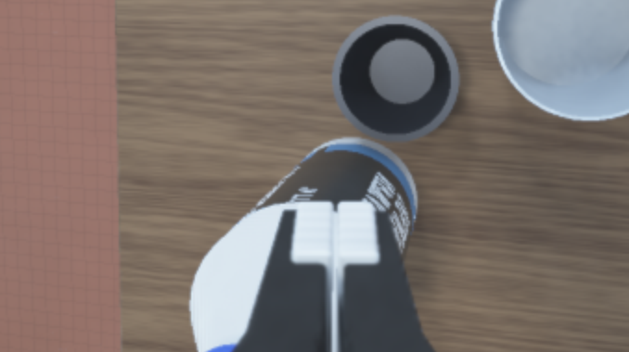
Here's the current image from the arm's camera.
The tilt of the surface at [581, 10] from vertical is 90 degrees.
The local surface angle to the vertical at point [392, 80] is 90 degrees.
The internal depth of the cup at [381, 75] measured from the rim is 4 cm.
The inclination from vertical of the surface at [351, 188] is 0 degrees.
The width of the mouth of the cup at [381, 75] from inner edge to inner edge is 5 cm.
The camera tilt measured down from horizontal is 71 degrees.
